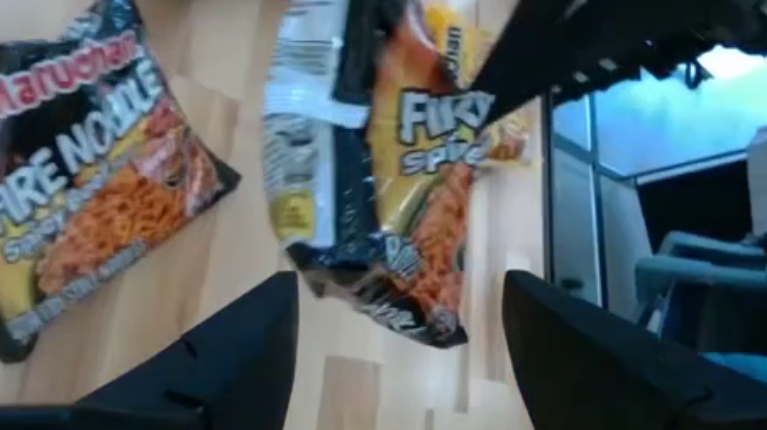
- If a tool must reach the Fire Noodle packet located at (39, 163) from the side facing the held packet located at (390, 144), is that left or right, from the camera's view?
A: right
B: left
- A
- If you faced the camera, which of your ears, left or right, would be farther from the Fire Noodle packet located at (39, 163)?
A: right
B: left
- B
